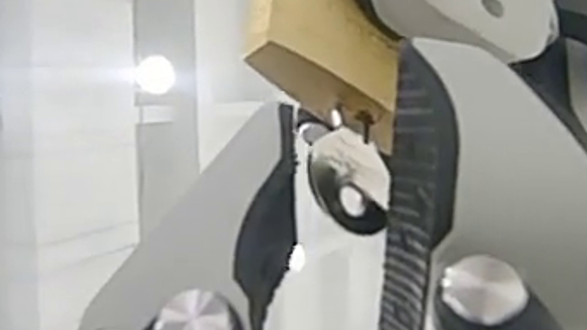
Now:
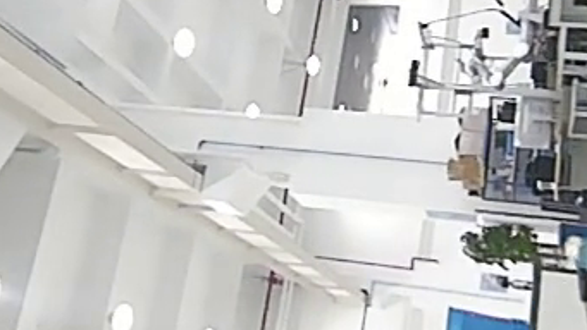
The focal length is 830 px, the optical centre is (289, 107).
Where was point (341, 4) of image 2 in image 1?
out of view
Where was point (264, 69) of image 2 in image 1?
out of view
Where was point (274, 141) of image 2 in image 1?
out of view
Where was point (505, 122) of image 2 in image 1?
out of view
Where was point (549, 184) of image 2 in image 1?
out of view
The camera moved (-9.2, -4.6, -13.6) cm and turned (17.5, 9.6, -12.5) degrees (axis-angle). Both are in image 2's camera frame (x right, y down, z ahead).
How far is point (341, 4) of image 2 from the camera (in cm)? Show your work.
In image 1: out of view, so can't triangulate
Depth ≈ 856.4 cm
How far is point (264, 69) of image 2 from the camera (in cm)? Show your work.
In image 1: out of view, so can't triangulate
Depth ≈ 758.5 cm
